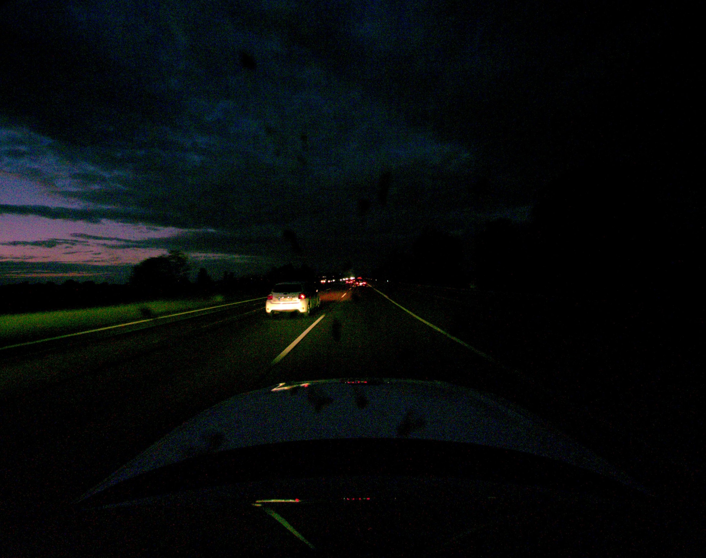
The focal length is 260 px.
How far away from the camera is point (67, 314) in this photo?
8732mm

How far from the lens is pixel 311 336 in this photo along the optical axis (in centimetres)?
712

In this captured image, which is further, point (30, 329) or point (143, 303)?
point (143, 303)

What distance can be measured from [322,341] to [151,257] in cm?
4952

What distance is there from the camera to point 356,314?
37.9 ft

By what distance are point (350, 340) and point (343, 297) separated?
15.6m

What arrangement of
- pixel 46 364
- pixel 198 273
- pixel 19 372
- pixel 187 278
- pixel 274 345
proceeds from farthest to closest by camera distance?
1. pixel 198 273
2. pixel 187 278
3. pixel 274 345
4. pixel 46 364
5. pixel 19 372

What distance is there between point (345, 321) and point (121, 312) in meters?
9.22

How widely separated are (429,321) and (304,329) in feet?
14.0

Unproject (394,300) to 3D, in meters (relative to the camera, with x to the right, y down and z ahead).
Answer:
(2.58, 1.58, 18.66)

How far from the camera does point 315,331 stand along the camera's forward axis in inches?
303

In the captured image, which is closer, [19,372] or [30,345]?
[19,372]

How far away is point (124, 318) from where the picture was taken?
1071cm

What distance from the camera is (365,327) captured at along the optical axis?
8382 mm

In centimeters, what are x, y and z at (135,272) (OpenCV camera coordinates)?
(-3529, -80, 4186)

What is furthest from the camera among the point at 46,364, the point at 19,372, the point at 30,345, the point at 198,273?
the point at 198,273

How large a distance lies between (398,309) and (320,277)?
2574 inches

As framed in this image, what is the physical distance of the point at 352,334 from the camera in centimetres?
717

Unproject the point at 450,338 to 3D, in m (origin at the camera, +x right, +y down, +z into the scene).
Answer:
(2.28, 1.49, 6.54)

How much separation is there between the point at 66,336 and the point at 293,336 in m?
6.89

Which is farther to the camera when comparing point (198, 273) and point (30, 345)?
point (198, 273)

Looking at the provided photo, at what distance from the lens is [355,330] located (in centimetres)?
787

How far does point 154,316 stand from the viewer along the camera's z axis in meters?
11.9
